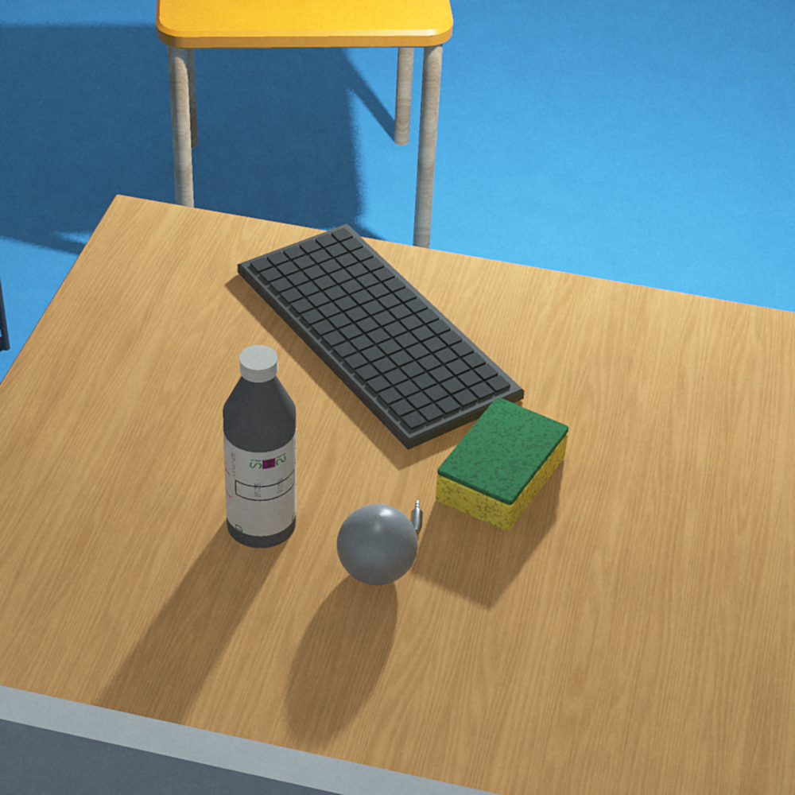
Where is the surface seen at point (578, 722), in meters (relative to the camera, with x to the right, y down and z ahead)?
(0.140, 0.251, 1.372)

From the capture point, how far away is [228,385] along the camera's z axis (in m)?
1.646

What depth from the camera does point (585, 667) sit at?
1413 mm

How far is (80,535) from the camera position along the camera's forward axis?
4.914ft

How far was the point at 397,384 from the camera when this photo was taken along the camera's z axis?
163.4 cm

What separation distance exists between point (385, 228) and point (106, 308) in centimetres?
133.4

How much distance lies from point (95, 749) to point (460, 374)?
80.2 centimetres

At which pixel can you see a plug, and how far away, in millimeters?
(416, 517), 1514 millimeters

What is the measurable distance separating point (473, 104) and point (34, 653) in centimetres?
209.7

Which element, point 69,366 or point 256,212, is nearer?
point 69,366

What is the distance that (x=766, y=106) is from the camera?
131.75 inches

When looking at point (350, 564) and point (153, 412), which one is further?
point (153, 412)

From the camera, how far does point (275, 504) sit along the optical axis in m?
1.464

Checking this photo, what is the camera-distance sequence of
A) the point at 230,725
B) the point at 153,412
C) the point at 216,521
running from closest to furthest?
the point at 230,725
the point at 216,521
the point at 153,412

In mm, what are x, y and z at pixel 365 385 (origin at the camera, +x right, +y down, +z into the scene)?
(-30, -11, 1632)

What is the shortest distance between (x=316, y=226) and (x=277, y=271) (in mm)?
1276

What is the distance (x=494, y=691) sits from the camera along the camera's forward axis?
4.565 feet

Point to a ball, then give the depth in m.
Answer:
(377, 544), 1.424 m

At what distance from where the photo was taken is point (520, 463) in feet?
5.013
